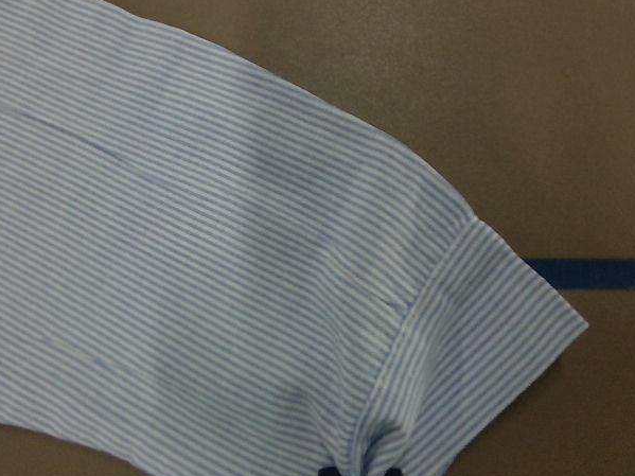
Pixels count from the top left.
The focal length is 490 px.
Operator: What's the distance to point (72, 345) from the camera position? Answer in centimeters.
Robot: 17.1 centimeters
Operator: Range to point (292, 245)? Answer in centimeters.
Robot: 16.9 centimeters
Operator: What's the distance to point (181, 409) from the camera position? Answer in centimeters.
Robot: 16.4 centimeters
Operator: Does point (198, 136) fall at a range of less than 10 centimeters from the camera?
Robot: no
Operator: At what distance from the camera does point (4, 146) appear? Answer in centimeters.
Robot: 18.3 centimeters
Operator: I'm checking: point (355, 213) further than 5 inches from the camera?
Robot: yes
